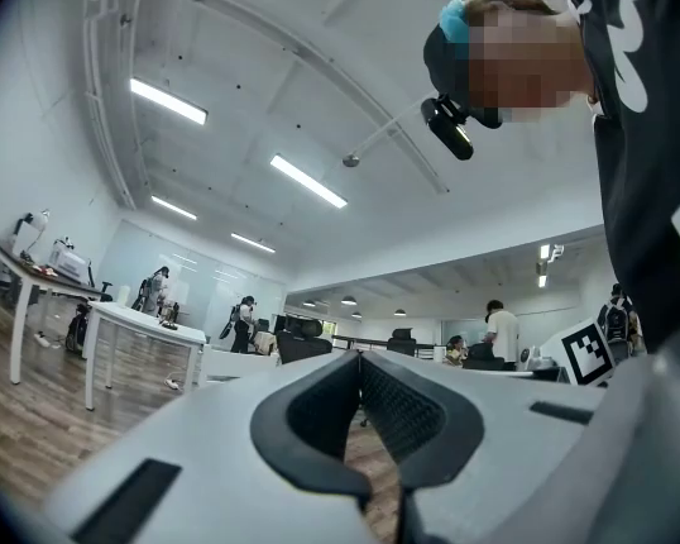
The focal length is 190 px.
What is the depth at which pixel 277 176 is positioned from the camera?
11.419 ft

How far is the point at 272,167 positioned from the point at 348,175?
4.827 feet

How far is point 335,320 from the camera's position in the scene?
6.839m

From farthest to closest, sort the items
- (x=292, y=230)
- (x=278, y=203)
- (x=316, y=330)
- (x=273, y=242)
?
(x=273, y=242) > (x=292, y=230) > (x=278, y=203) > (x=316, y=330)

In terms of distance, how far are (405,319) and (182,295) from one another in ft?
20.465

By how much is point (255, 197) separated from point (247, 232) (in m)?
1.658

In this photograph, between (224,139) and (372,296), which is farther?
(372,296)

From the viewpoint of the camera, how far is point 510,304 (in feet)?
17.202

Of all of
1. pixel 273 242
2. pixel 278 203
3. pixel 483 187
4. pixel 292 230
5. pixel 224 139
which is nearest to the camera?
pixel 483 187

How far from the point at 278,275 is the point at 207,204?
305.2cm

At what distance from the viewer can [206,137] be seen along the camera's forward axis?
8.652 ft

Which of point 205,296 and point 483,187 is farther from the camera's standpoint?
point 205,296

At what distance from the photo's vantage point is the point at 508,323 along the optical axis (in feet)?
7.200

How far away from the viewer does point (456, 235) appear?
8.119 ft

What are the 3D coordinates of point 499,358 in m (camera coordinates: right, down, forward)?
(1.466, 0.842, 1.353)

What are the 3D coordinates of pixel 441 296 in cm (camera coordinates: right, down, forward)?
(367.6, 93.8, 633.3)

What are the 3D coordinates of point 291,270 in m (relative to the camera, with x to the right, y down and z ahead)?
(-1.707, -0.059, 6.633)

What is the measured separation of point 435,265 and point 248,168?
3902 mm

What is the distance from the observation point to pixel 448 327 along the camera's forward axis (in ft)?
21.059

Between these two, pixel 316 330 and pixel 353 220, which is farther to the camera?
pixel 353 220

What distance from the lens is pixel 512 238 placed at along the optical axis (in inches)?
71.53

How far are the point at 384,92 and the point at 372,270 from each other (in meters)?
2.916

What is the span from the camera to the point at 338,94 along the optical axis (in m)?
1.839
